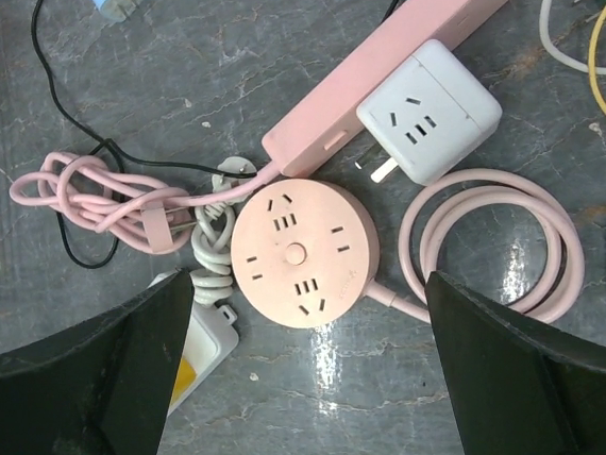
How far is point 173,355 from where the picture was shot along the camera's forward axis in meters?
0.131

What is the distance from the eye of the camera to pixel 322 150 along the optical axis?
27.4cm

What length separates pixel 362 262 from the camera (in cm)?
26.1

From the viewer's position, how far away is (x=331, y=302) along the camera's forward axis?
0.270 metres

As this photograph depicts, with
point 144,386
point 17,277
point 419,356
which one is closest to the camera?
point 144,386

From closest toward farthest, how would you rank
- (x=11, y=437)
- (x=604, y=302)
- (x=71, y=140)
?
(x=11, y=437), (x=604, y=302), (x=71, y=140)

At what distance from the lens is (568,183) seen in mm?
240

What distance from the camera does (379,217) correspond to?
28.4 cm

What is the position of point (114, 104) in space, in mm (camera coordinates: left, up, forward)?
(166, 108, 368)

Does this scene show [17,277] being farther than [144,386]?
Yes

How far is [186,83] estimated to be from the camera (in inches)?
13.31

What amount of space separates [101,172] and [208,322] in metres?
0.150

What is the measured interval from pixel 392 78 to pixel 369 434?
0.240 meters

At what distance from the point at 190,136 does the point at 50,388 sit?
0.290m

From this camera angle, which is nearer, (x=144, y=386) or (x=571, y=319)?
(x=144, y=386)

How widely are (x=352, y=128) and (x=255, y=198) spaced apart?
80mm

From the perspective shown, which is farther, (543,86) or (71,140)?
(71,140)

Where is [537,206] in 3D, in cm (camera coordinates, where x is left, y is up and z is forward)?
(-13.5, 1.2, 23.3)

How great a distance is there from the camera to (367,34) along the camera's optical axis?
0.924ft

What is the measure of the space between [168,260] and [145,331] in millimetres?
255

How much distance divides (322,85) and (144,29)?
19.6 cm

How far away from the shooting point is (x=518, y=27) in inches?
9.63

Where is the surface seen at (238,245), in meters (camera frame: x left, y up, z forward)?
(0.045, -0.012, 0.294)
